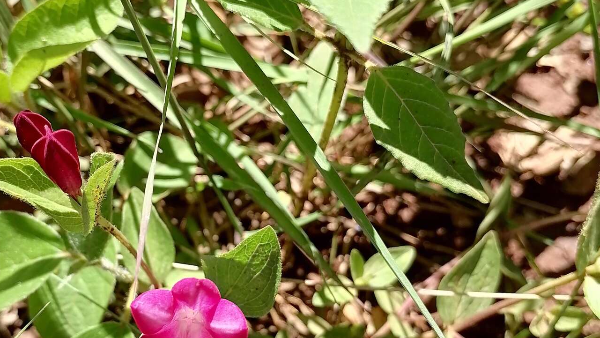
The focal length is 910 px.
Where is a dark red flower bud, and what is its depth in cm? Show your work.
Position in the image: (50, 150)
Edge pixels: (21, 111), (79, 192)
Span in the image = √((79 - 21)² + (192 - 111)²) = 100 px
True span ≈ 2.3 cm
Depth = focal length × true span / span in the image = 910 × 2.3 / 100 = 20.9 cm
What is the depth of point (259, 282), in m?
0.225
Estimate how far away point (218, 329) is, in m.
0.209
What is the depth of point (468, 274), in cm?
28.4
